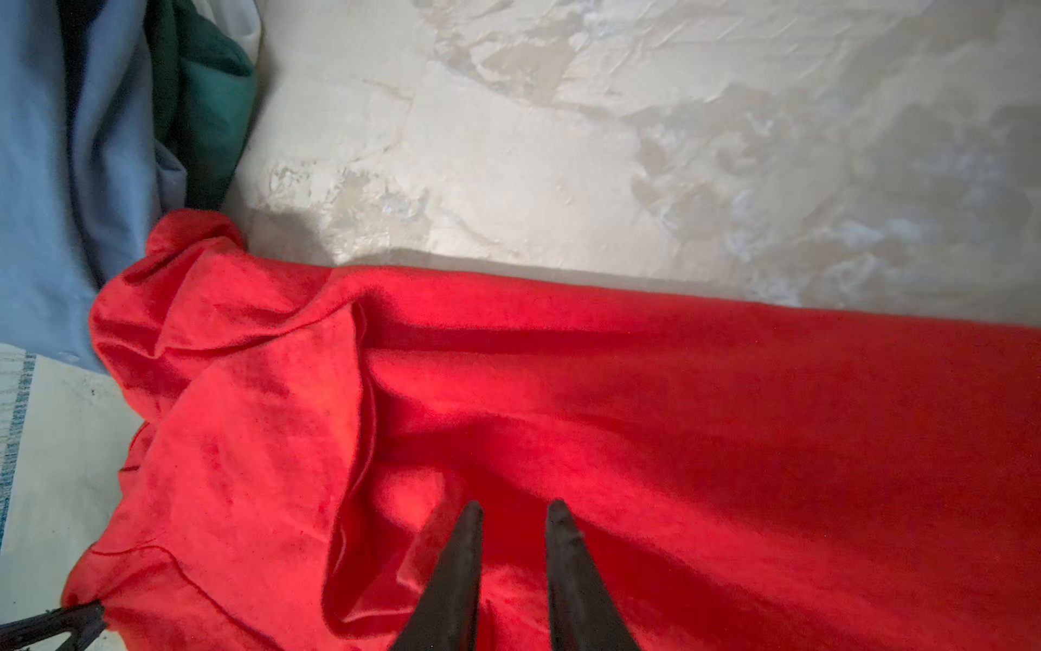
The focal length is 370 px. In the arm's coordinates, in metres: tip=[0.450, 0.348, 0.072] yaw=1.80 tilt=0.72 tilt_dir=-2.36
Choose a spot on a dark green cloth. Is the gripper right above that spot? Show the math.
Dark green cloth: pixel (204, 73)
Spot straight below the gripper: (558, 485)
Gap right in the picture ~ -0.192 m
Gap up in the picture ~ 0.195 m
Picture right, in the arm's axes = (cos(yaw), sin(yaw)) = (cos(1.80), sin(1.80)) = (-0.227, 0.974)
Picture up, in the arm's axes = (-sin(yaw), cos(yaw)) = (-0.974, -0.227)
Move = gap right * picture right + gap up * picture up = -0.192 * (-0.227, 0.974) + 0.195 * (-0.974, -0.227) = (-0.146, -0.231) m
New position = tip + move = (0.450, 0.348) + (-0.146, -0.231) = (0.304, 0.117) m
Distance to move = sqrt((-0.146)**2 + (-0.231)**2) = 0.273 m
Lined up (within 0.02 m)? 0.273 >= 0.02, so no
